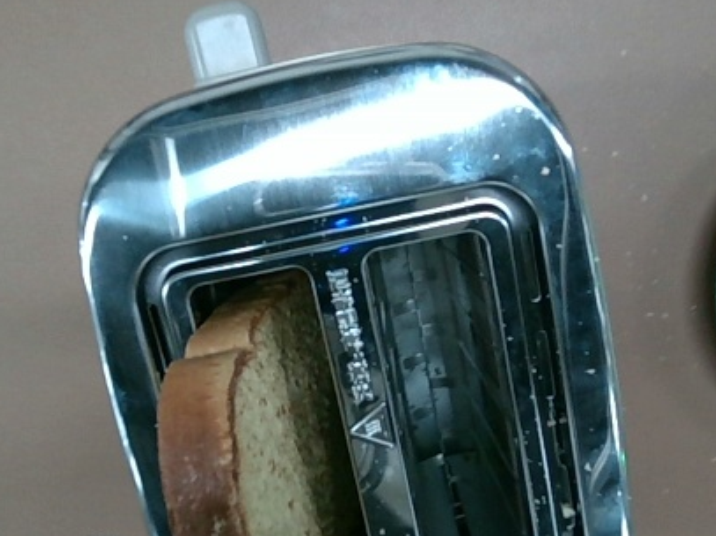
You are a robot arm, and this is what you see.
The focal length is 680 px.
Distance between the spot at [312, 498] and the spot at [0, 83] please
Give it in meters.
approximately 0.289 meters
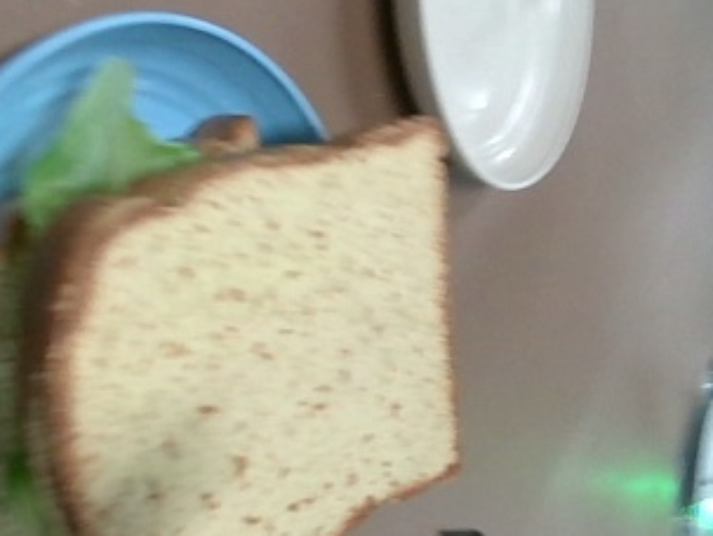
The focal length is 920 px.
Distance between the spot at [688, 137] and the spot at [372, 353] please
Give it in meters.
approximately 0.673 meters
